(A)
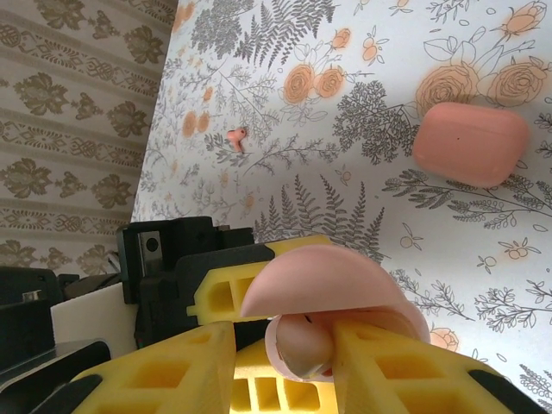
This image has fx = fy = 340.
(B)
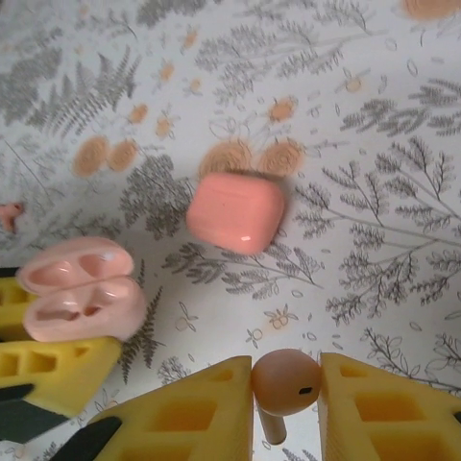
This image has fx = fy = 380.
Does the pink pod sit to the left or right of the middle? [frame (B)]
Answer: Left.
